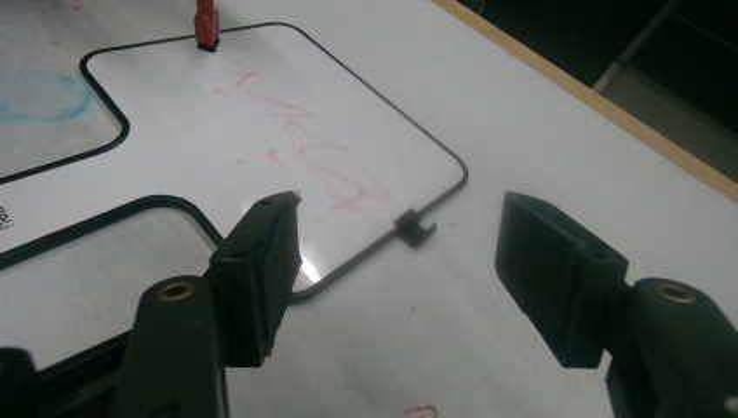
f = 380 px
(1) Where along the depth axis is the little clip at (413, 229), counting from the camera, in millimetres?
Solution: Measured from the camera, the little clip at (413, 229) is 207 mm away.
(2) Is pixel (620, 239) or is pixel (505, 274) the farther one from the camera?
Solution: Of pixel (620, 239) and pixel (505, 274), the more remote from the camera is pixel (620, 239).
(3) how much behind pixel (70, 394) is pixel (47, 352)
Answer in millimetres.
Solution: From the camera, pixel (47, 352) is more distant than pixel (70, 394) by 72 mm.
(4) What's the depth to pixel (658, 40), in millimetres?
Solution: Pixel (658, 40) has a depth from the camera of 1290 mm.
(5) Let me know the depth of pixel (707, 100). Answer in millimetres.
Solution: Pixel (707, 100) lies at roughly 1266 mm from the camera.
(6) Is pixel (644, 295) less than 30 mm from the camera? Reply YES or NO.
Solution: NO.
